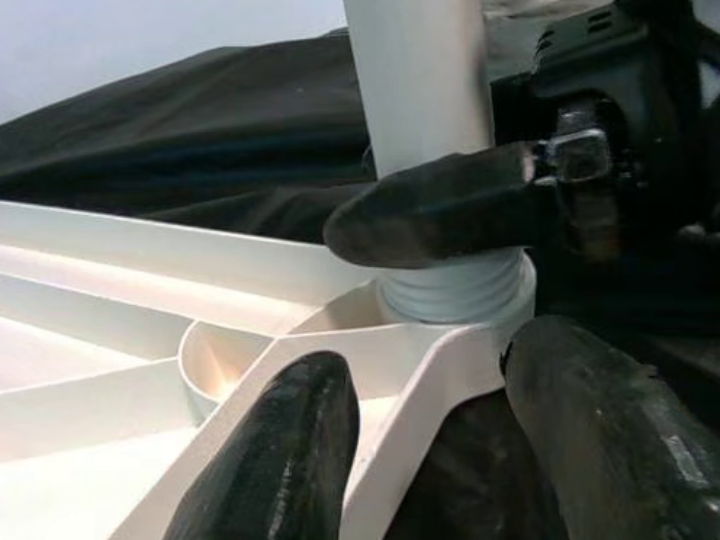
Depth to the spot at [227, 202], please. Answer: 12.2 inches.
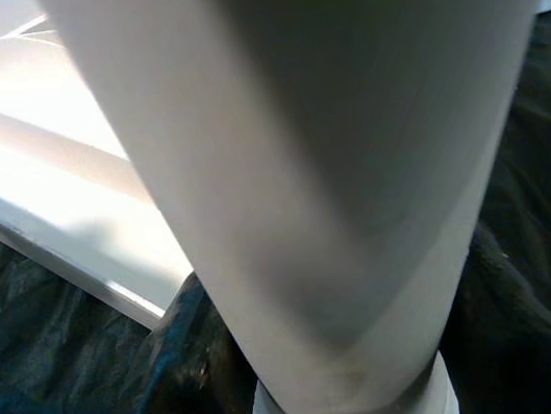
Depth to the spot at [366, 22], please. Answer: 1.5 inches.
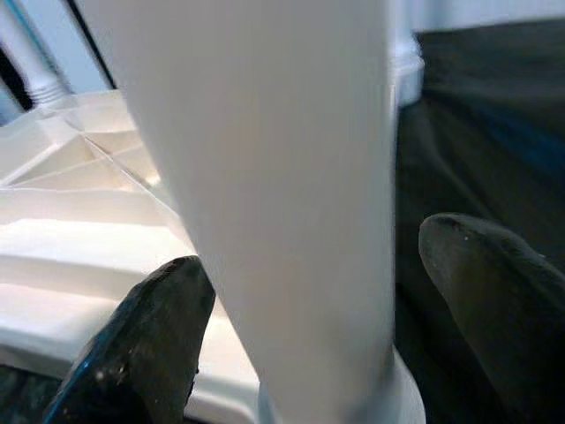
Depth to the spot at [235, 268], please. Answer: 2.5 inches.
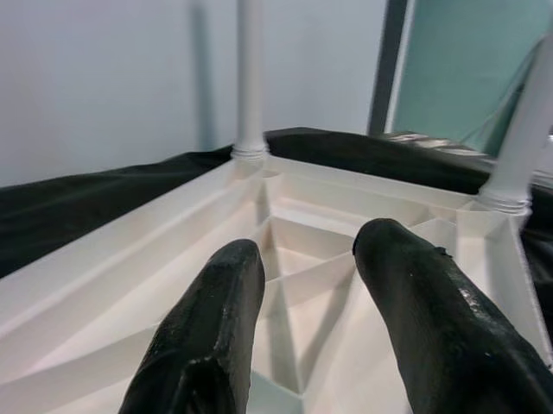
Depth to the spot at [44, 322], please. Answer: 8.9 inches.
